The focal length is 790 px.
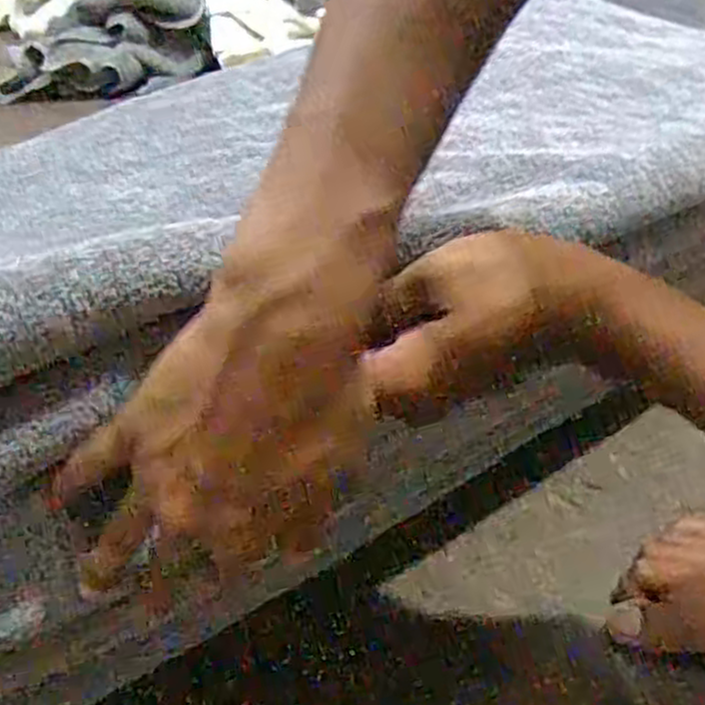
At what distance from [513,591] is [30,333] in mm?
336

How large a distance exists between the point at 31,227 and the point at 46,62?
2.909ft

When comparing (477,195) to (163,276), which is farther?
(477,195)

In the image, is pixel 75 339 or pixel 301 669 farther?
pixel 301 669

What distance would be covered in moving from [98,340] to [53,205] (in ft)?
0.703

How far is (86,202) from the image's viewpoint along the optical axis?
1.541 ft

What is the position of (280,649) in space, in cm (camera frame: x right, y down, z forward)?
(-4.3, 17.3, 46.4)

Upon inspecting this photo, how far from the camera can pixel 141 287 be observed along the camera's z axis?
29.6 centimetres

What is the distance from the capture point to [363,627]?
0.477 meters

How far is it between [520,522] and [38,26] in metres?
1.375

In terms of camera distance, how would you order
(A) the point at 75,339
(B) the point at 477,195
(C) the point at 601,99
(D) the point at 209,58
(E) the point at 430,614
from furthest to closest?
(D) the point at 209,58, (C) the point at 601,99, (E) the point at 430,614, (B) the point at 477,195, (A) the point at 75,339

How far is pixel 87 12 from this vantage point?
1189 millimetres

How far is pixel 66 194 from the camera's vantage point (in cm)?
48.3

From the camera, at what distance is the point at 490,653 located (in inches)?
18.09

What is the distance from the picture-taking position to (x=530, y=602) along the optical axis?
0.481 m

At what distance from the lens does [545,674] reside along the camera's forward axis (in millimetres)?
445

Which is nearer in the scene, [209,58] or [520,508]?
[520,508]

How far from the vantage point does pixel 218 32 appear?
120.0cm

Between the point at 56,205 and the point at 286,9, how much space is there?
80.5cm

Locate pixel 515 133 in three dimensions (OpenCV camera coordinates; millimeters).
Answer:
(103, -139, 505)

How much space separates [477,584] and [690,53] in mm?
439

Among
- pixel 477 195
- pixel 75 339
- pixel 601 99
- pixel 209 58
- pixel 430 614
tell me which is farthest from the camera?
pixel 209 58

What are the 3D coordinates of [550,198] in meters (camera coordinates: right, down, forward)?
(0.104, -0.082, 0.422)
